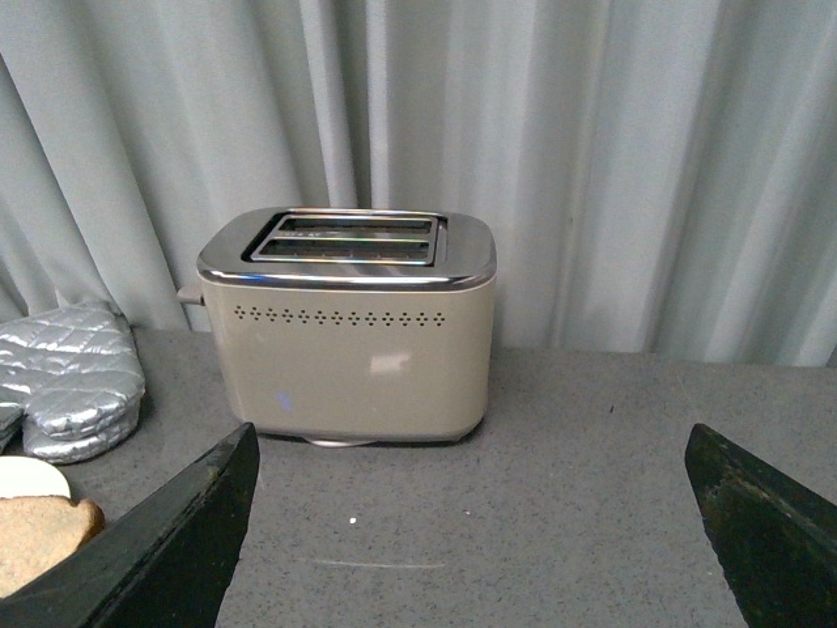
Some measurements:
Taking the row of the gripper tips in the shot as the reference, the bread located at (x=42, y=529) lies below it.
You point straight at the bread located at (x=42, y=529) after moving 30 cm left and 27 cm down.
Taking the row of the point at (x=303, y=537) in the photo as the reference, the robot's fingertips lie above it.
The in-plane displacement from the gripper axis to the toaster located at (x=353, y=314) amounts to 6 cm left and 13 cm down.
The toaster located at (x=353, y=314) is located 32 cm from the end effector's fingertips.
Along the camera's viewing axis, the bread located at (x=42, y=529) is 40 cm out.
